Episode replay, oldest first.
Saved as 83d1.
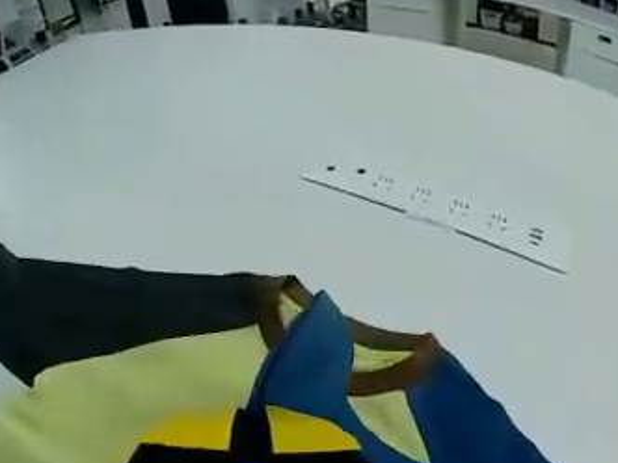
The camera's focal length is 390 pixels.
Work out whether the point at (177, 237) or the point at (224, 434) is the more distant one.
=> the point at (177, 237)
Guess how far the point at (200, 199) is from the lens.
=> about 0.409 m
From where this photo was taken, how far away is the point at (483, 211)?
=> about 0.374 m
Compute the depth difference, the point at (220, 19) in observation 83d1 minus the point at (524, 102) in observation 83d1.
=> about 1.718 m
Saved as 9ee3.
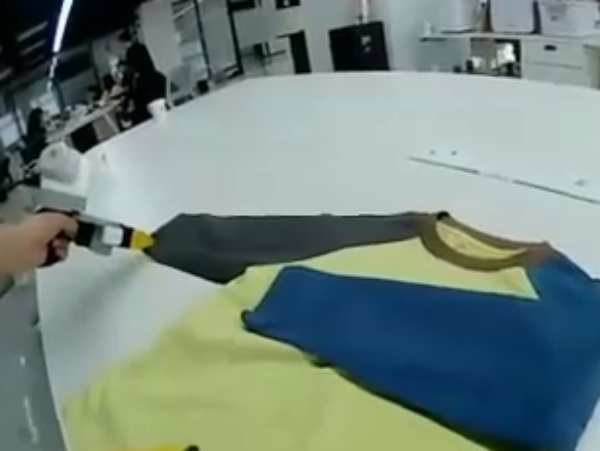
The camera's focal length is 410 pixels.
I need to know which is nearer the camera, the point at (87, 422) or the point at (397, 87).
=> the point at (87, 422)
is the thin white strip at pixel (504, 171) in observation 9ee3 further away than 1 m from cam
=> no
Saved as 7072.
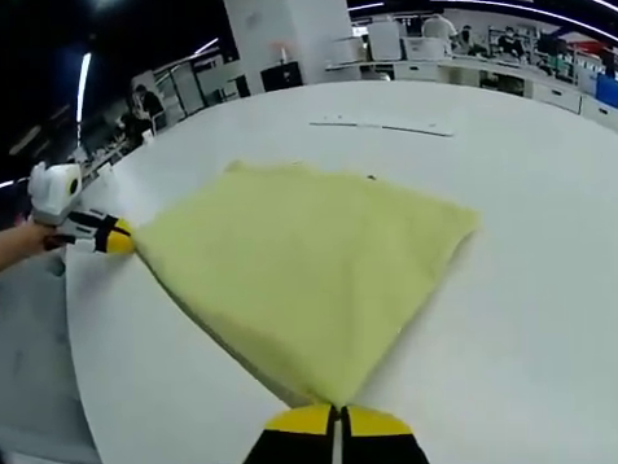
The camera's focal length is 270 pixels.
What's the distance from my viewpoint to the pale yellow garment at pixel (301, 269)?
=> about 0.208 m
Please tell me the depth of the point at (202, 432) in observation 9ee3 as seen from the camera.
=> about 0.279 m
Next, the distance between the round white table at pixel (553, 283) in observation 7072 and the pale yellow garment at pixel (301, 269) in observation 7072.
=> about 0.200 m
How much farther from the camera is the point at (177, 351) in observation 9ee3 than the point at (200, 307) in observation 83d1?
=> 0.066 m
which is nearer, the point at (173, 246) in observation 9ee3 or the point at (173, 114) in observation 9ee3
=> the point at (173, 246) in observation 9ee3
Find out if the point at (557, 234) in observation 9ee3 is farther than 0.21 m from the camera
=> yes
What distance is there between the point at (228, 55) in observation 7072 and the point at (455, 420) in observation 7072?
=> about 3.880 m
